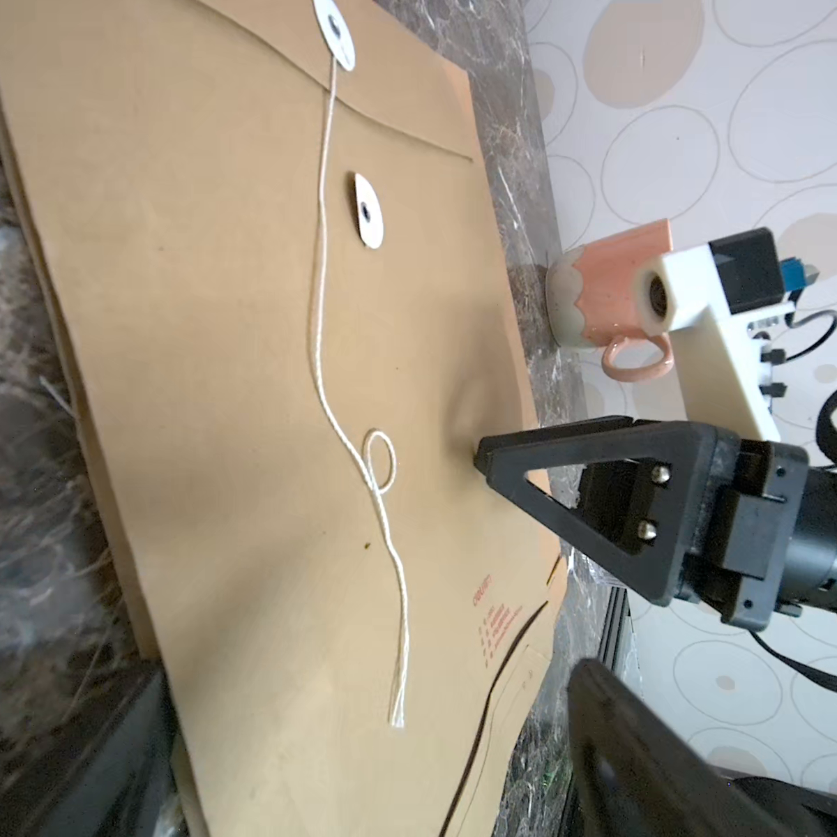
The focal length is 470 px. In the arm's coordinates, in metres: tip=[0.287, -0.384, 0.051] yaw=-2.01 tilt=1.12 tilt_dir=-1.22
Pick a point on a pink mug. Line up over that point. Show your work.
Pink mug: pixel (592, 312)
Spot straight below the gripper: (256, 660)
Gap right in the picture ≈ 0.316 m
Gap up in the picture ≈ 0.194 m
Picture right, in the arm's axes = (cos(yaw), sin(yaw)) = (cos(-2.01), sin(-2.01)) = (-0.425, -0.905)
Picture up, in the arm's axes = (-sin(yaw), cos(yaw)) = (0.905, -0.425)
Move = gap right × picture right + gap up × picture up = 0.316 × (-0.425, -0.905) + 0.194 × (0.905, -0.425) = (0.041, -0.368) m
New position = tip + move = (0.287, -0.384) + (0.041, -0.368) = (0.328, -0.752) m
Distance to move = √(0.041² + (-0.368)²) = 0.370 m
Lined up before moving (within 0.02 m)? 0.370 ≥ 0.02, so no
